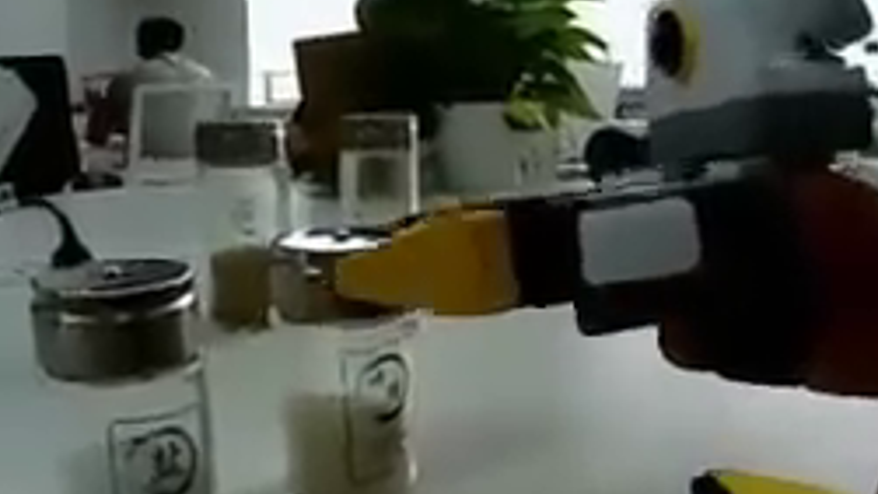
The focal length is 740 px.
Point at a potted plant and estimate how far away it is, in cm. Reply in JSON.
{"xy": [480, 43], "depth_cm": 102.2}
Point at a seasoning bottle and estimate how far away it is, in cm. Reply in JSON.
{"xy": [117, 324], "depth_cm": 16.5}
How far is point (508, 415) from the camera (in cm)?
29.2
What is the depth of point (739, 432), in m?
0.25
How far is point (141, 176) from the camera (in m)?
2.62
